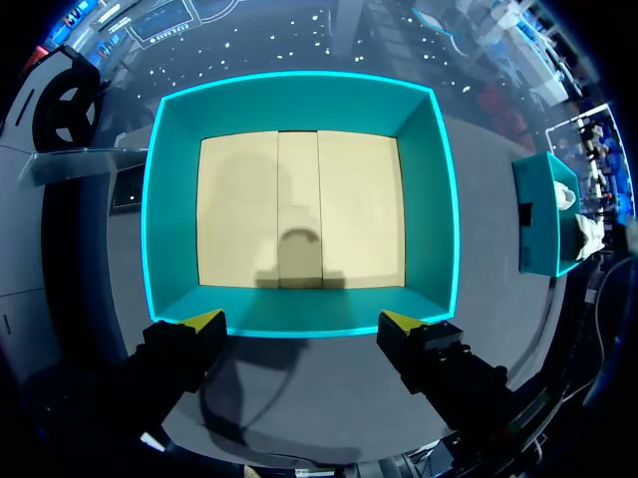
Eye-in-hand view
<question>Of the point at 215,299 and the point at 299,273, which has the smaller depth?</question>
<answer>the point at 215,299</answer>
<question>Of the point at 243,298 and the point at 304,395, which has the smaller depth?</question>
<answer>the point at 243,298</answer>
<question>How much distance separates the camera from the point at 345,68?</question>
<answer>approximately 13.0 in</answer>
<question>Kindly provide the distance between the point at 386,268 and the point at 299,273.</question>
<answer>approximately 5.6 in</answer>
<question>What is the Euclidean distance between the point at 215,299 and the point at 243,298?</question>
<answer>approximately 1.6 in</answer>
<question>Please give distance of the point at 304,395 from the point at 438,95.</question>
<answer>approximately 28.3 in</answer>
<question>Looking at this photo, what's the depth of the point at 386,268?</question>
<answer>approximately 13.2 in</answer>
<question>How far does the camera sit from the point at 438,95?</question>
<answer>approximately 13.3 in</answer>
